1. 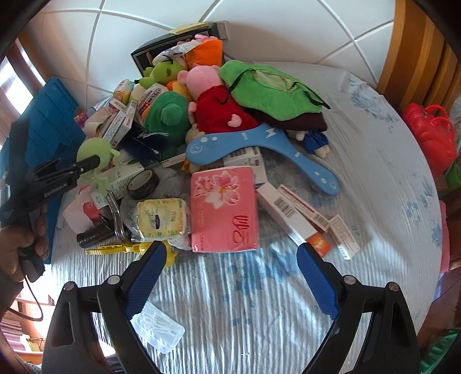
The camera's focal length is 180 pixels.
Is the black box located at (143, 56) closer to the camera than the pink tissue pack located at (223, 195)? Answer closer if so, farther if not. Farther.
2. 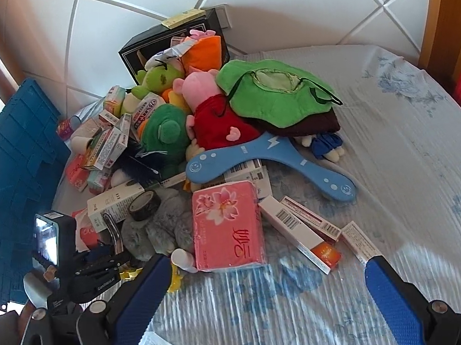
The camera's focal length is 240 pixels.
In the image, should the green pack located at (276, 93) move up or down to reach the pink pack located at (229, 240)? Down.
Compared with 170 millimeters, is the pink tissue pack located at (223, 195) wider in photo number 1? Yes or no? No.
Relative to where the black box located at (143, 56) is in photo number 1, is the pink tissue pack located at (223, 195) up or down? Down.
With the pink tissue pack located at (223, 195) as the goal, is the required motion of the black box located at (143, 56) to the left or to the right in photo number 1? Right.
